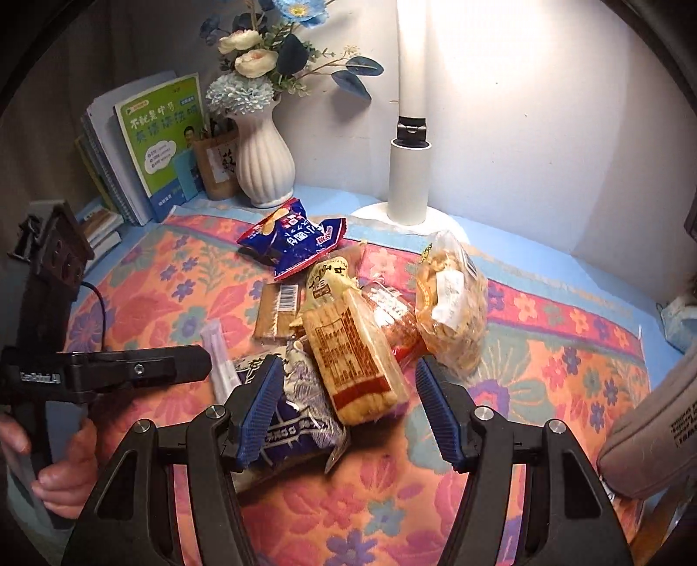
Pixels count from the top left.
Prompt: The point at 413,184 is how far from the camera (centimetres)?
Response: 27.8

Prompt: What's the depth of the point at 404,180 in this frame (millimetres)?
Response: 276

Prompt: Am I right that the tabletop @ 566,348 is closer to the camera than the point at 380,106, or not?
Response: yes

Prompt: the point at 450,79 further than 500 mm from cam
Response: no

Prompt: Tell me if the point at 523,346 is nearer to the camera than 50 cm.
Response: yes

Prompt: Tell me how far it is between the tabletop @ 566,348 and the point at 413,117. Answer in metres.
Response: 0.276

